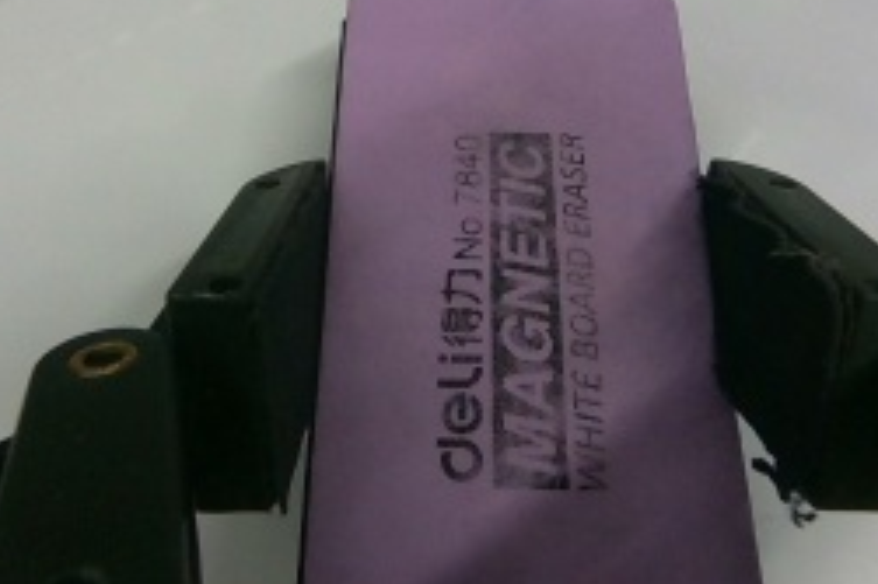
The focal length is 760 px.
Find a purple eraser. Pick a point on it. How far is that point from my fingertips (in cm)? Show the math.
Where the fingertips would meet: pixel (509, 247), depth ≈ 11.4 cm
Purple eraser: pixel (529, 491), depth ≈ 7.7 cm
Forward = object depth - fingertip depth = 7.7 - 11.4 = -3.7 cm
Right of the fingertips ≈ -0.1 cm
Down from the fingertips ≈ 2.2 cm
Total distance = √(forward² + right² + down²) = √((-3.7)² + (-0.1)² + 2.2²) = 4.3 cm
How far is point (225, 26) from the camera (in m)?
0.150
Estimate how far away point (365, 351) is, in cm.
8.3
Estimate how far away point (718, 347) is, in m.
0.085
